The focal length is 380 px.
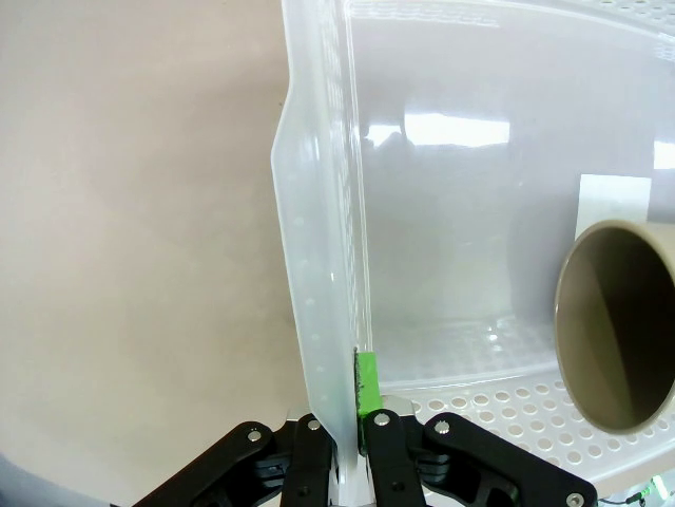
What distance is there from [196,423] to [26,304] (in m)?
0.138

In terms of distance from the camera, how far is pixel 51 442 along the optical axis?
239 millimetres

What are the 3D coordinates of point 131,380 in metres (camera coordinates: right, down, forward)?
(-0.126, 0.074, 0.202)

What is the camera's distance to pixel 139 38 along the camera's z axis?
13.6cm

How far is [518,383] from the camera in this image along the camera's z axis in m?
0.191

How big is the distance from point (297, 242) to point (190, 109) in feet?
0.347

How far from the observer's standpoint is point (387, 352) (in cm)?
19.0

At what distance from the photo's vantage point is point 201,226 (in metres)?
0.167

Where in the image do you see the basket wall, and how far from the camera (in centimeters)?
(317,264), 8.4 centimeters

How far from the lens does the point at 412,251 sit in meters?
0.169

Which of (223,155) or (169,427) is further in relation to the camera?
(169,427)

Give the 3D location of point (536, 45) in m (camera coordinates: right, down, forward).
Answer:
(0.087, -0.092, 0.132)

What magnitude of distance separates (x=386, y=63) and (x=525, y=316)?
141 mm

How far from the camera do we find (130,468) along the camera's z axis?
0.776ft

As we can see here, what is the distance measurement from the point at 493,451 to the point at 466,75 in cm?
13.7

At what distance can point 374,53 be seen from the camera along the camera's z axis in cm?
13.8

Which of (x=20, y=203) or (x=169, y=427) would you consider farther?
(x=169, y=427)

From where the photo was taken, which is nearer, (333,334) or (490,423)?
(333,334)
